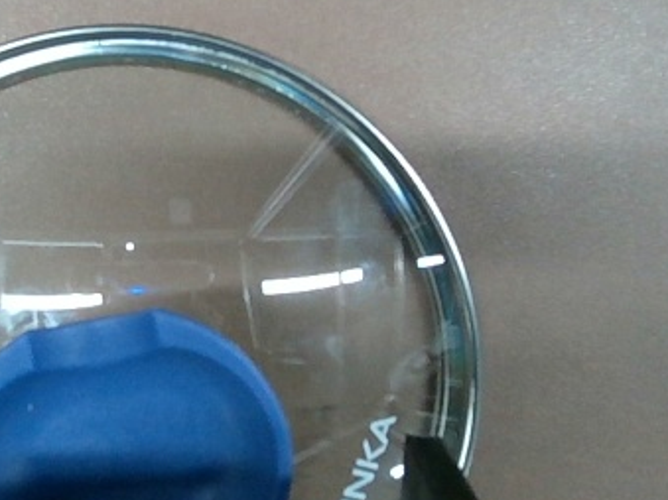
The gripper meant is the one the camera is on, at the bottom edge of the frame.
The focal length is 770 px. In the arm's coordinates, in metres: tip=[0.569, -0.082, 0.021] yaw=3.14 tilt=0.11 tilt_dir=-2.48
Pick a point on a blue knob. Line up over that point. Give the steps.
Blue knob: pixel (117, 467)
Spot straight below the gripper: (179, 479)
Offset right in the image ~ -0.011 m
Offset up in the image ~ 0.015 m
Image right, in the arm's axes = (cos(yaw), sin(yaw)) = (cos(3.14), sin(3.14)) = (-1.000, 0.002)
Image up, in the arm's axes = (-sin(yaw), cos(yaw)) = (-0.002, -1.000)
Move = offset right * image right + offset up * image up = -0.011 * (-1.000, 0.002) + 0.015 * (-0.002, -1.000) = (0.011, -0.015) m
New position = tip + move = (0.569, -0.082) + (0.011, -0.015) = (0.580, -0.097) m
Distance to move = sqrt(0.011**2 + (-0.015)**2) = 0.019 m
Lined up before moving (within 0.02 m)? 0.019 < 0.02, so yes
